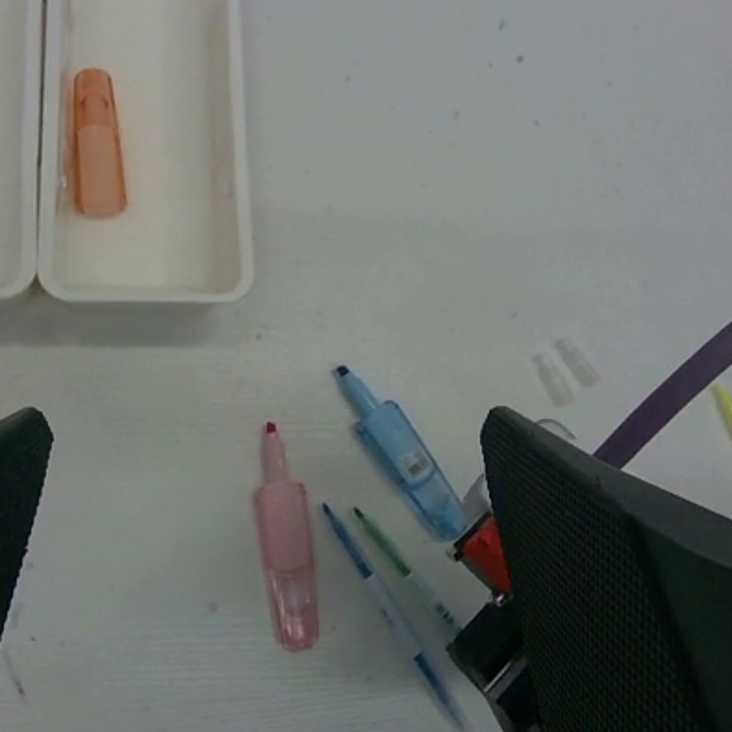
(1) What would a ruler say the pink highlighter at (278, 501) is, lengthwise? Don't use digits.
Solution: twelve centimetres
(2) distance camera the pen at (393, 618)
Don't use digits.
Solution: thirty-eight centimetres
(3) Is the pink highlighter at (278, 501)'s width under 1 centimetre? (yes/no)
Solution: no
